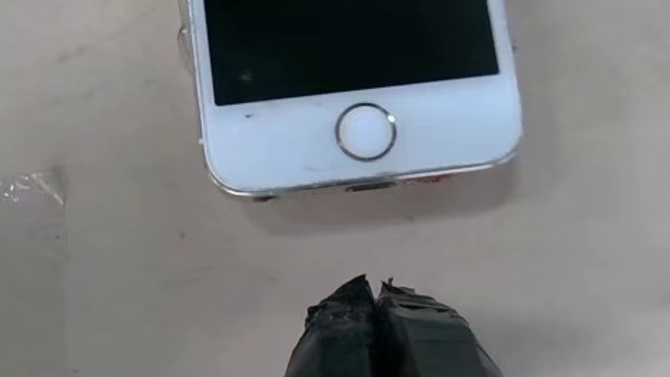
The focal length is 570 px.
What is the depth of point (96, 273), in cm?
11.2
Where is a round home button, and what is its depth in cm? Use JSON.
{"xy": [365, 128], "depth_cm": 10.1}
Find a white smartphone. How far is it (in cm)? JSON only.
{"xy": [352, 52], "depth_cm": 10.1}
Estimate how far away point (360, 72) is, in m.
0.101
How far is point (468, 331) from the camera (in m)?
0.077
